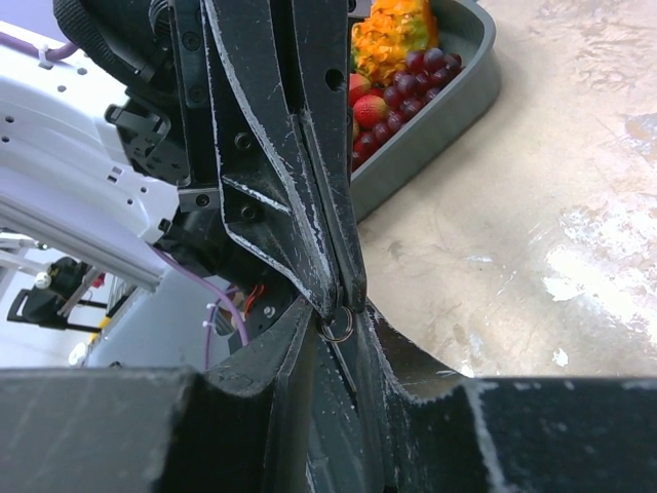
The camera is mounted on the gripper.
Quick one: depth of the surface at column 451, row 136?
Approx. 0.402 meters.

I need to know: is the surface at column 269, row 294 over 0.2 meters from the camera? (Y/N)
Y.

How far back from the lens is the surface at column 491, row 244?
Approx. 0.328 meters.

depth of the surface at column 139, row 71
Approx. 0.221 meters.

